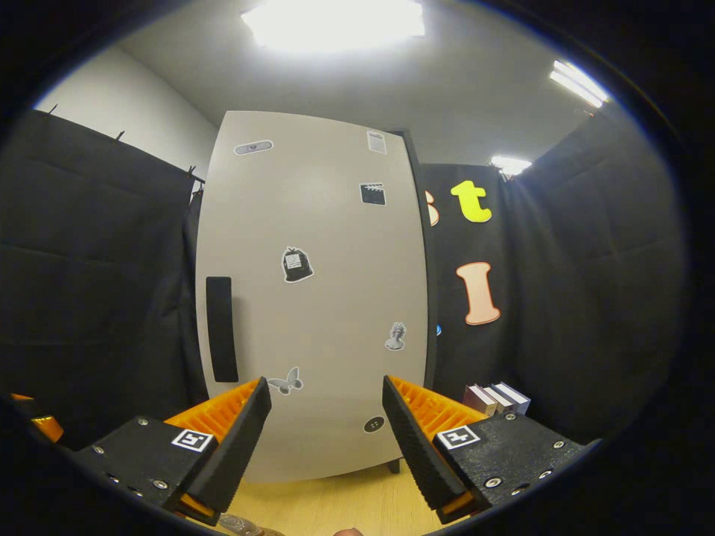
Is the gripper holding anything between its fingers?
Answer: No, the gripper's fingers are open and nothing is held between them.
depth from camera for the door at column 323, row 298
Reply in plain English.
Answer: From where the picture was taken, the door at column 323, row 298 is about 13.9 inches away.
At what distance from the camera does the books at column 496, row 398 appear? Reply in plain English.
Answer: In this image, the depth of the books at column 496, row 398 is roughly 18.0 inches.
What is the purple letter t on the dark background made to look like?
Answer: The letter t is yellow, not purple.
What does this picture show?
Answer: A two-fingered gripper with orange and black jaws faces a pale panel with a dark handle and several stickers, with black curtains on either side.
